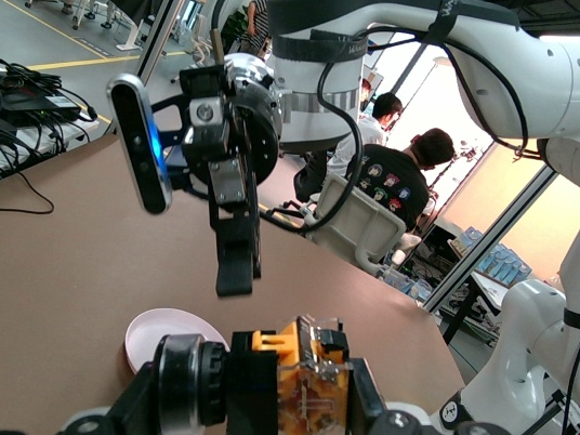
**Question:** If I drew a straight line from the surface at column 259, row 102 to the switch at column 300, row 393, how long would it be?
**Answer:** 0.240 meters

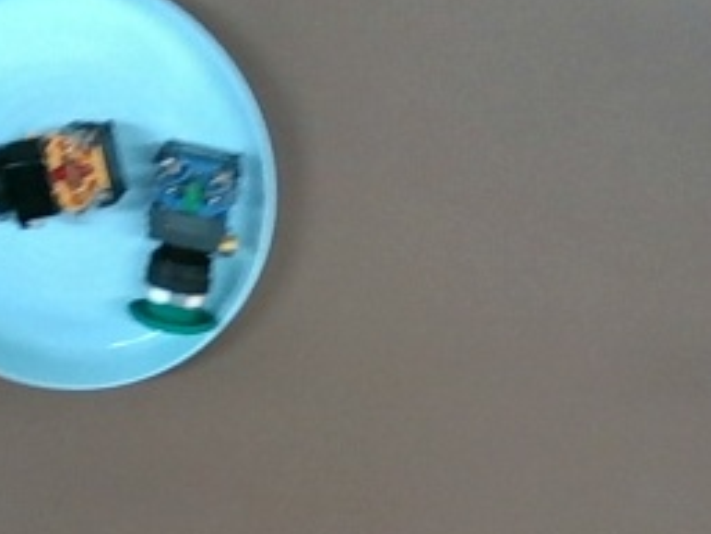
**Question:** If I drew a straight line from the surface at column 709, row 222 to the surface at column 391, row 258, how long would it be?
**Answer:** 0.139 meters

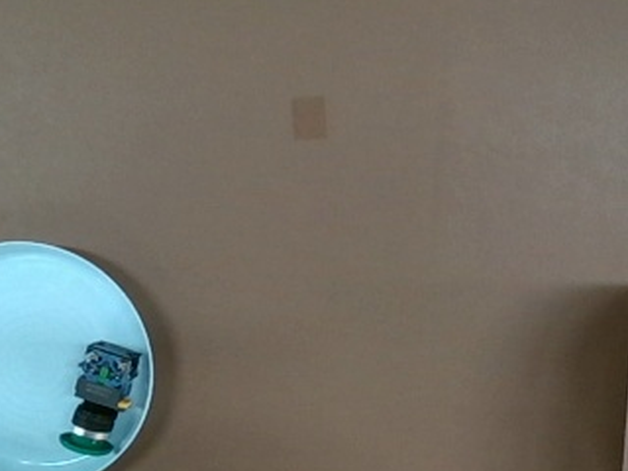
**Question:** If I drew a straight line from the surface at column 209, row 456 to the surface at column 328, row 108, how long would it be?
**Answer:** 0.275 meters

